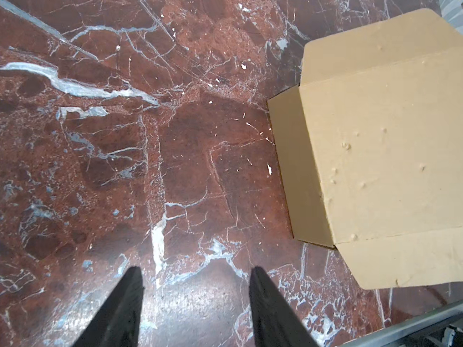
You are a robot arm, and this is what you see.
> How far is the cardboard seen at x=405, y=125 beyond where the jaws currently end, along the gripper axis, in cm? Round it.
12 cm
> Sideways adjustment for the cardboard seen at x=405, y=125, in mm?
right by 170 mm
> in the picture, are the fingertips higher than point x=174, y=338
yes
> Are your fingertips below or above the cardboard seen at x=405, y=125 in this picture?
below
